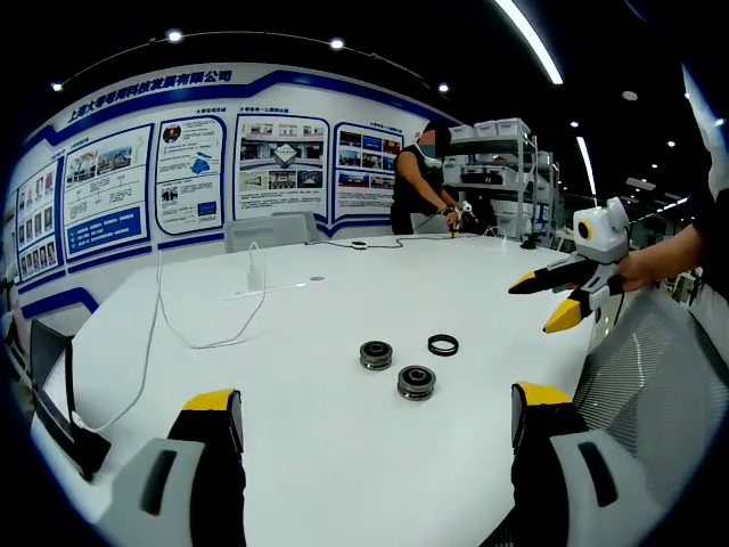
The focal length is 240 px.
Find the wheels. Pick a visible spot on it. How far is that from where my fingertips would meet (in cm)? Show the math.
Where the fingertips would meet: pixel (379, 392), depth: about 11.6 cm
Wheels: pixel (376, 354), depth: about 28.3 cm
Ahead = object depth - fingertip depth = 28.3 - 11.6 = 16.7 cm
Right of the fingertips: about 0.1 cm
Down from the fingertips: about 3.3 cm
Straight-line distance = sqrt(ahead^2 + right^2 + down^2) = sqrt(16.7^2 + 0.1^2 + 3.3^2) = 17.0 cm
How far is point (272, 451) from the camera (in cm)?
15.9
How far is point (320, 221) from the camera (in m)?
2.412
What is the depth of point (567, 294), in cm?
51.7
